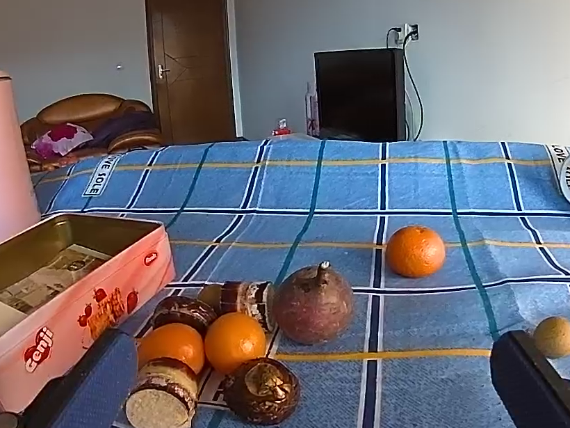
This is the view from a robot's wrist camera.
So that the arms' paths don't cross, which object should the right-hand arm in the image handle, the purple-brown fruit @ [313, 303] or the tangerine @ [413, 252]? the tangerine
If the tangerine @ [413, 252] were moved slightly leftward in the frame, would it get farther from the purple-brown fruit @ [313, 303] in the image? no
